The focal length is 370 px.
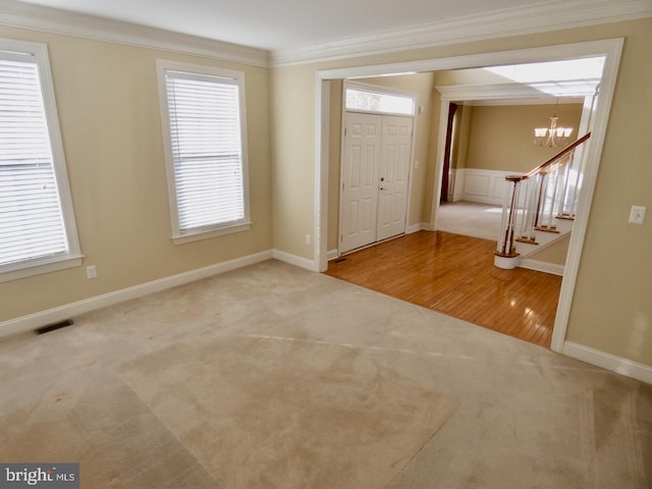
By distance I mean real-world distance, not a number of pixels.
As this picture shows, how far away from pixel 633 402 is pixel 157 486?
2.98 metres

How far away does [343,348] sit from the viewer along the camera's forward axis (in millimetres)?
3115

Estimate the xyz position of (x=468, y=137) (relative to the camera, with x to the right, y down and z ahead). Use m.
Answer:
(3.92, -2.96, 10.31)

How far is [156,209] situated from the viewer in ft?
13.1

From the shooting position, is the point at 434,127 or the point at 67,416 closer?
the point at 67,416

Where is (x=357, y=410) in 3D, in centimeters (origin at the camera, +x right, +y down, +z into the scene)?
(20, 107, 241)

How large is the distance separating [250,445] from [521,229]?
15.2 ft

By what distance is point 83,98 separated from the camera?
331 cm

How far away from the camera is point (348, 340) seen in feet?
10.6

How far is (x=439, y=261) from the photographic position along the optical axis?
534cm

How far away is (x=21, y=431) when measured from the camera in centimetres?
219

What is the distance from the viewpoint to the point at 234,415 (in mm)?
2350

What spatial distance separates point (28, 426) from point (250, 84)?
3934mm

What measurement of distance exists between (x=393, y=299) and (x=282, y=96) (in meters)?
2.85

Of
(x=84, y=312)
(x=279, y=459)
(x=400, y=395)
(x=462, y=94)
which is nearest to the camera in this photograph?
(x=279, y=459)

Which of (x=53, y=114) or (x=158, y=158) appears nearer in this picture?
(x=53, y=114)

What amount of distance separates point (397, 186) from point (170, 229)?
12.3 ft

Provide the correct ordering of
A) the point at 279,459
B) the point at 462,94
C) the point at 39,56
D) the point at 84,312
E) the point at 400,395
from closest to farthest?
the point at 279,459 → the point at 400,395 → the point at 39,56 → the point at 84,312 → the point at 462,94

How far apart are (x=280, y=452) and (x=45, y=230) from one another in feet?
9.36

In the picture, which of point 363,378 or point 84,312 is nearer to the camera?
point 363,378

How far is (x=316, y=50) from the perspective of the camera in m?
4.20

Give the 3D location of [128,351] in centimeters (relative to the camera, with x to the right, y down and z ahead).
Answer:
(-159, 87, 302)

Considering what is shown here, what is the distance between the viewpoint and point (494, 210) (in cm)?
923
